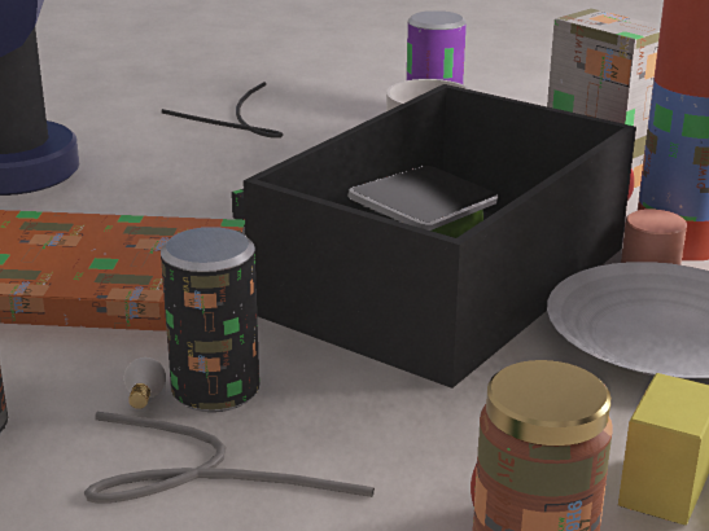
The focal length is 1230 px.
[request] Estimate the true distance between the book near column 74, row 267 and the bulb near column 144, row 381. I need it in cm. Just the number.
[reply] 19.5
[request] Of the bulb near column 144, row 381 and the book near column 74, row 267, which has the smaller depth?
[reply] bulb
[request] Give an estimate of the distance between the phone near column 423, row 197 and the surface at column 613, row 381. I need it in cm. Just the number.
[reply] 21.5
